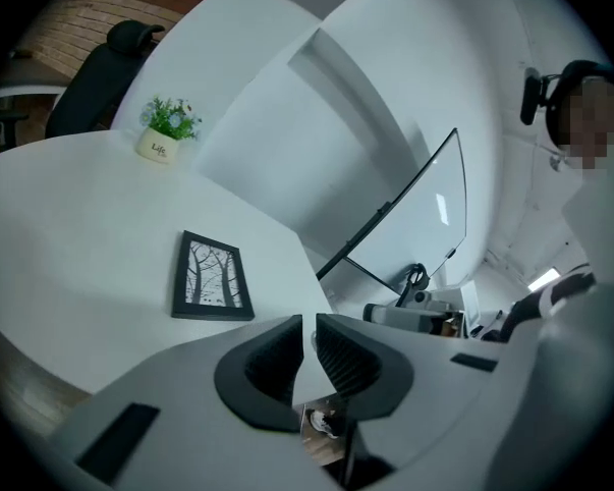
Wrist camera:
front-most of the spot at (315, 307), the spot at (371, 196) ... spot at (315, 307)
depth of the spot at (254, 282) (cm) ... 28.4
distance camera to the spot at (383, 234) (cm) ... 70.5
the spot at (328, 106)/the spot at (436, 243) closer to camera ... spot at (328, 106)
the spot at (328, 106) to the spot at (315, 307) straight line (cm) ... 83.0
camera depth of the spot at (370, 169) (cm) ... 79.8
